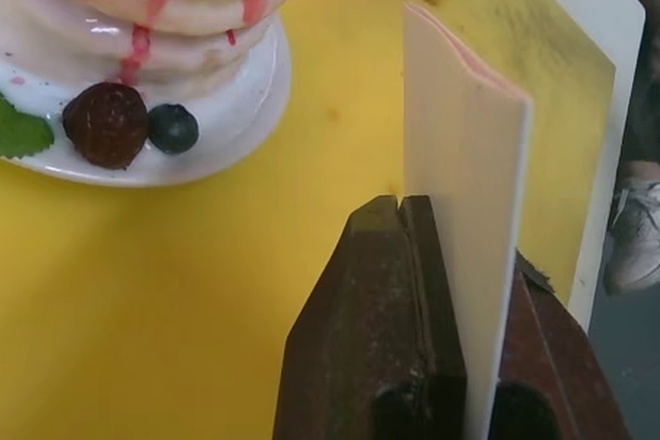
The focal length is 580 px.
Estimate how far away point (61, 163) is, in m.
0.122
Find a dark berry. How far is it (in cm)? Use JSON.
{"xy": [172, 124], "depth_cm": 13.6}
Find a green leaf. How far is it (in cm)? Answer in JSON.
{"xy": [5, 130], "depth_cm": 11.8}
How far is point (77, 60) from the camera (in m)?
0.125
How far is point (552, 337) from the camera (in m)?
0.064
